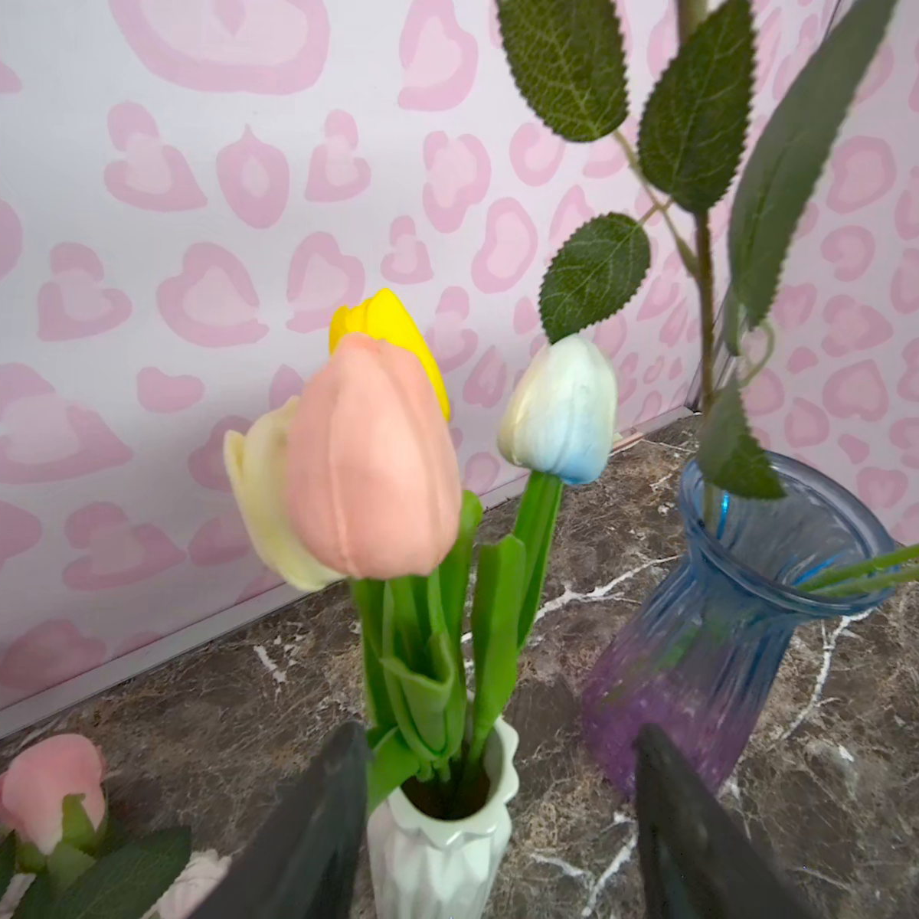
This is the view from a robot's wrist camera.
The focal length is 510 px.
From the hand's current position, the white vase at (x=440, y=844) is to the left.
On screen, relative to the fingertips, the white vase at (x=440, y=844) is lower.
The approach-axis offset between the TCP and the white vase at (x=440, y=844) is 3.5 cm.
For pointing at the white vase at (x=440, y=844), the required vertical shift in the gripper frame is down.
